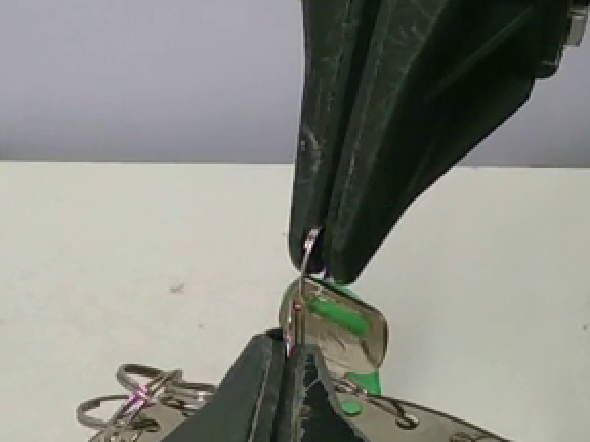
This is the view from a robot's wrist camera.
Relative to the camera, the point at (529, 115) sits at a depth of 70.8 cm.
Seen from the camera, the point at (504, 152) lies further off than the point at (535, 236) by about 13.4 cm.
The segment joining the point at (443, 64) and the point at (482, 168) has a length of 54.0 cm.
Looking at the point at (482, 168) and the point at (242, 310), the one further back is the point at (482, 168).
